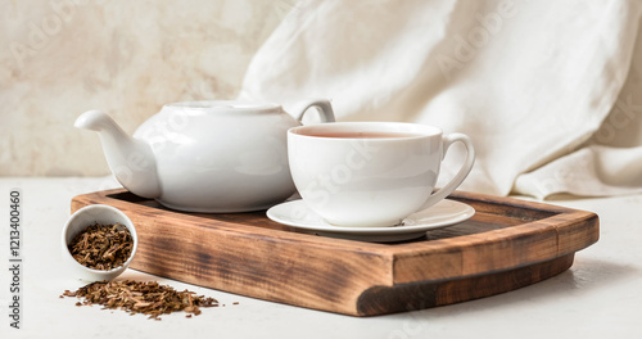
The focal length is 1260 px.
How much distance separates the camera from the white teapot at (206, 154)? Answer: 99.1 cm
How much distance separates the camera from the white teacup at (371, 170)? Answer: 88.1 cm
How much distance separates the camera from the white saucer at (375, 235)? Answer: 89.9 cm
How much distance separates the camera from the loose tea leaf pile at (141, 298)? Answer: 87.1 cm
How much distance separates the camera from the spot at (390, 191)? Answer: 89.3 cm
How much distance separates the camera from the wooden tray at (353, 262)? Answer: 82.6 cm
